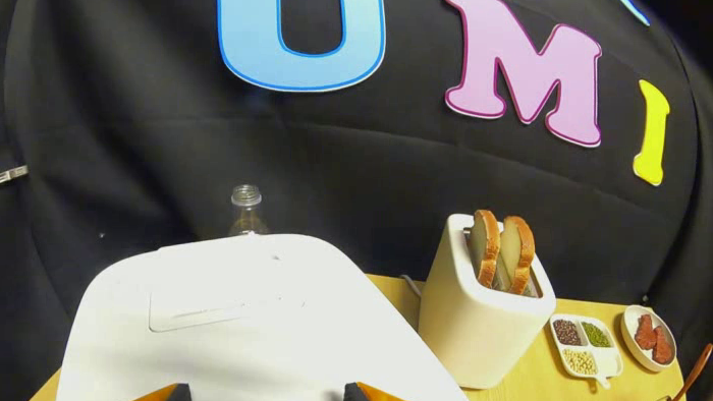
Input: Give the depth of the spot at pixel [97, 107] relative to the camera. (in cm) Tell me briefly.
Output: It's 49.7 cm away.
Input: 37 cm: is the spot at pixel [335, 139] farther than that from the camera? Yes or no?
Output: Yes.
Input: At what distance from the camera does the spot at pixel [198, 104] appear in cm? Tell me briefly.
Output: About 52.7 cm from the camera.
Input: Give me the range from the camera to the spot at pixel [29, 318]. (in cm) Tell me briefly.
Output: Somewhere near 43.3 cm.
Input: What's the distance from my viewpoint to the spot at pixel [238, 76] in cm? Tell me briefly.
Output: That's 51.5 cm.
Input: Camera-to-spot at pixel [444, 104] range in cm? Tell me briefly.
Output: Around 54.4 cm.
